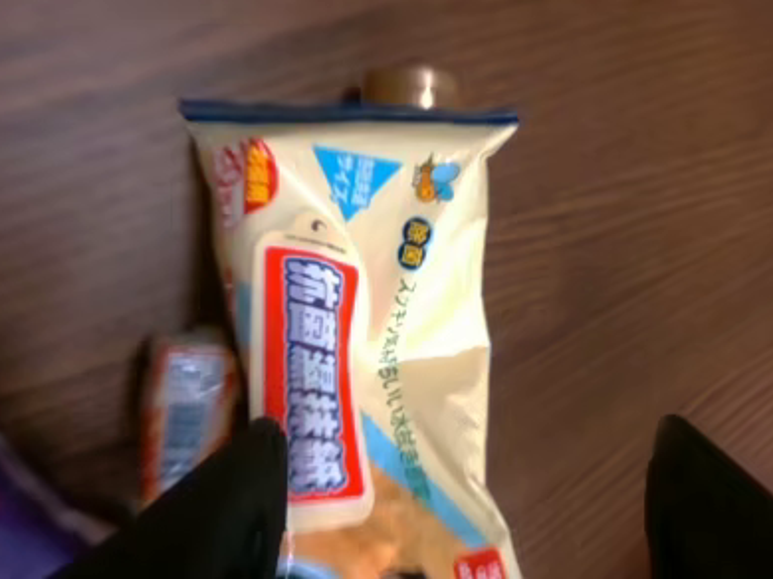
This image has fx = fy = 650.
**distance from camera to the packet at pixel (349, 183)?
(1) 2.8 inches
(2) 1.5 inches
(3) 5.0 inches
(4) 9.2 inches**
(4) 9.2 inches

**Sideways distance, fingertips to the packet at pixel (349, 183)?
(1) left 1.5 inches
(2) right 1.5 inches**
(1) left 1.5 inches

